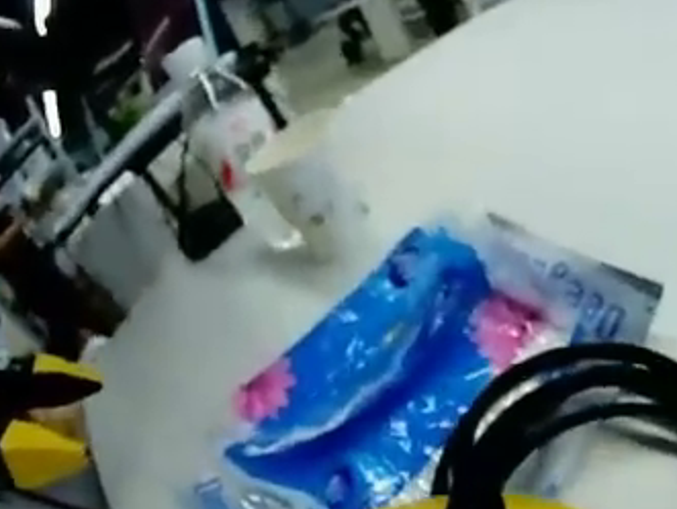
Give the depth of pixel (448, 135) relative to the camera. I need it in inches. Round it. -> Maybe 14in.
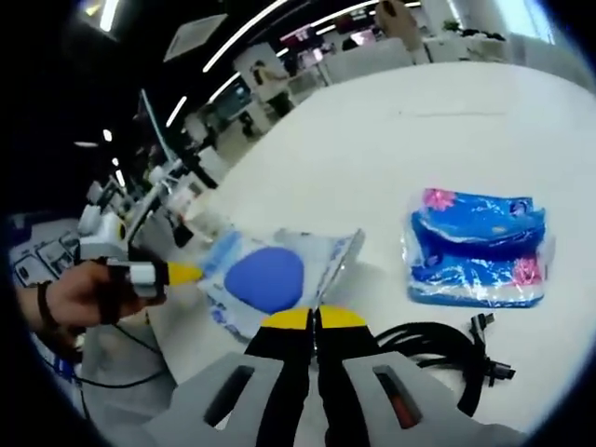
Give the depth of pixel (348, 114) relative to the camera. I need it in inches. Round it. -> Maybe 18in.
